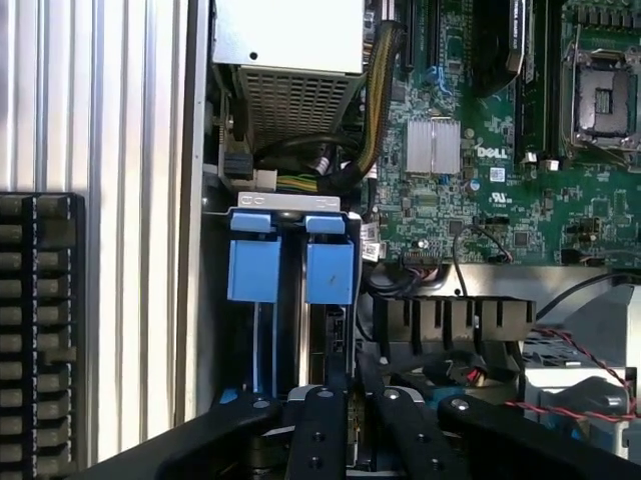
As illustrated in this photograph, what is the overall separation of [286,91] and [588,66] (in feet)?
0.990

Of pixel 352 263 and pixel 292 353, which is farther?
pixel 292 353

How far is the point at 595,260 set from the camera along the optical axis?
0.334m

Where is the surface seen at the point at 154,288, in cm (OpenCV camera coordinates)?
(-13.6, 3.6, 32.4)

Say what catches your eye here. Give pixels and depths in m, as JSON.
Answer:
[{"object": "disk", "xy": [330, 273], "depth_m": 0.175}]

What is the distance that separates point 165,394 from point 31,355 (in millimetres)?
102

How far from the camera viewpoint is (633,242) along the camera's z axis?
34.4 cm

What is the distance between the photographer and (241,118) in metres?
0.201

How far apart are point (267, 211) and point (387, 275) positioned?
17.5 centimetres

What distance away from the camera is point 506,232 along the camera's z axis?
0.330 meters

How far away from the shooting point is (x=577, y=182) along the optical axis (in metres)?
0.338

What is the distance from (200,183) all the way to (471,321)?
0.606ft

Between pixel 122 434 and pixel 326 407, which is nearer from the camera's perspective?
pixel 326 407

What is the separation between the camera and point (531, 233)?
0.333 meters

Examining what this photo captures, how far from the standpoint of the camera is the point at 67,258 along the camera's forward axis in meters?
0.289

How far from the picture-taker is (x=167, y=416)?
1.069 ft

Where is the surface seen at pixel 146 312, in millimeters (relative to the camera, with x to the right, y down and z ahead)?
(-143, 56, 323)

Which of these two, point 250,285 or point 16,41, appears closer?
point 250,285
